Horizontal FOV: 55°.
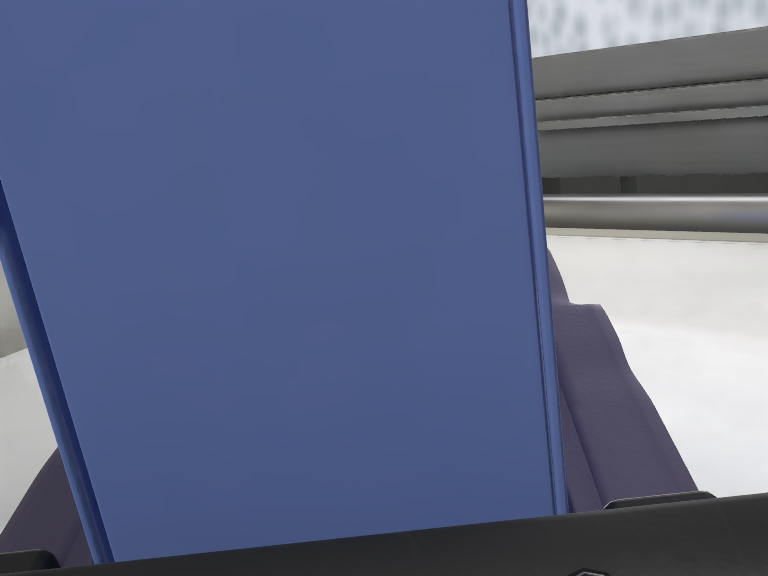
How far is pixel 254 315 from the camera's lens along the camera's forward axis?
0.076 m

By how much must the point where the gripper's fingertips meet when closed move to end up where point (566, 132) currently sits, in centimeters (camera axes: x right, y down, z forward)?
(16.7, -14.1, 49.6)

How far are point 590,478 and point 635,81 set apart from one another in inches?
23.14

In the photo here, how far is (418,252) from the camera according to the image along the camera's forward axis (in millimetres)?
73

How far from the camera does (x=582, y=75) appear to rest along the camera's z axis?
2.081ft

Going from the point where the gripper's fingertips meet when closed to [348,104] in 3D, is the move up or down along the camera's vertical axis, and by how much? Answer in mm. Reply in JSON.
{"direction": "up", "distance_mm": 20}

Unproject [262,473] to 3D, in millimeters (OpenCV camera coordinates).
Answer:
(-14, 21, 82)

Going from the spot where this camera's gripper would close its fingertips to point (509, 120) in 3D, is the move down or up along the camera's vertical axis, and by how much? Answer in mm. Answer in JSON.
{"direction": "up", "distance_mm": 19}

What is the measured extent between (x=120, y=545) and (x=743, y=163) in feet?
1.924

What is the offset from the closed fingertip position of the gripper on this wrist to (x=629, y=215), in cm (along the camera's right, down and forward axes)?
(19.5, -5.9, 41.2)

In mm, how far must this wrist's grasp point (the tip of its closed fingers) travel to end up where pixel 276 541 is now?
74

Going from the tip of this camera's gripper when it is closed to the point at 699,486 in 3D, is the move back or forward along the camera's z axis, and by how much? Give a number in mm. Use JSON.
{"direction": "forward", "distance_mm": 78}

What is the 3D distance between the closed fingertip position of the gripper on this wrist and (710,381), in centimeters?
19.9

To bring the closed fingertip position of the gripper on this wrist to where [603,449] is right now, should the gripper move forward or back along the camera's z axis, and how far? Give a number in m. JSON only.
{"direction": "back", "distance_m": 0.065}

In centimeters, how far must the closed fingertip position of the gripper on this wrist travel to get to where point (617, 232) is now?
41.3

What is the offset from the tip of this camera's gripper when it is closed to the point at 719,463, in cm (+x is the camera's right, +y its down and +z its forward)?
(11.5, 5.5, 8.8)

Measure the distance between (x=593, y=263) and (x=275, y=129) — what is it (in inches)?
16.47

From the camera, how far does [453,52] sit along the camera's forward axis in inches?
2.66

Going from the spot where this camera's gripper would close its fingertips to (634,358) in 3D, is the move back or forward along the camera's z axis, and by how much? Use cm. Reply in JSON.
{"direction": "forward", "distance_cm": 17.2}

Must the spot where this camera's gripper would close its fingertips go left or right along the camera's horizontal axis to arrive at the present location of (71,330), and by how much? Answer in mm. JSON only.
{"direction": "left", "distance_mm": 28}
